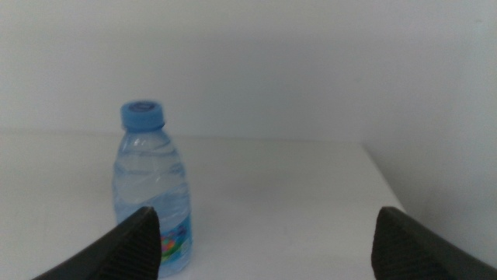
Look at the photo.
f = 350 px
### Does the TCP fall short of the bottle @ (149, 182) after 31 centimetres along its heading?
No.

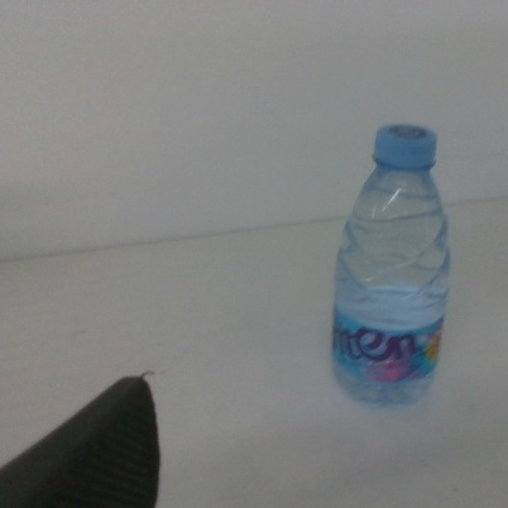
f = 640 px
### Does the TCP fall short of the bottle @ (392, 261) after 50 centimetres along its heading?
No.

